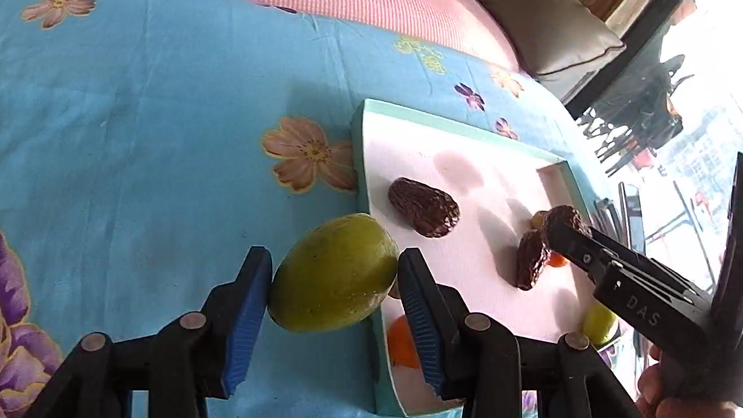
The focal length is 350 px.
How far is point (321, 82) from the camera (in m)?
0.318
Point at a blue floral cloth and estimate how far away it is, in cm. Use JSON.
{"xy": [127, 117], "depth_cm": 22.1}
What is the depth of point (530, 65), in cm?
60.3
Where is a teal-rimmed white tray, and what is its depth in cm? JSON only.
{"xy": [359, 155], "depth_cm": 25.1}
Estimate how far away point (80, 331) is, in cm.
13.3
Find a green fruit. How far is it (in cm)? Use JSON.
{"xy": [334, 274], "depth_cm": 10.4}
